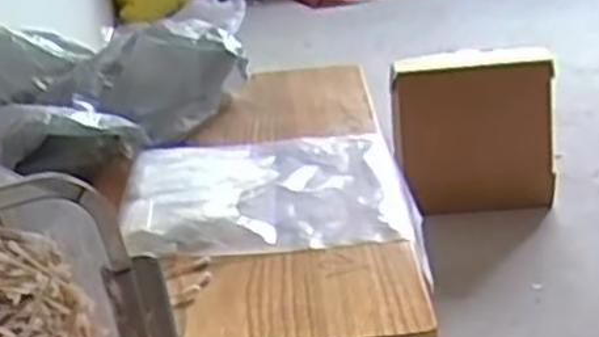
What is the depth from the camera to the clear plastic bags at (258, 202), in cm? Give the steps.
Opposite edges: (126, 188), (422, 222)
Real span across the view ≈ 36.1 cm
Span in the image = √((422 - 126)² + (222 - 188)²) = 298 px
Focal length ≈ 870 px
Distance = focal length × real span / span in the image = 870 × 36.1 / 298 = 105.4 cm
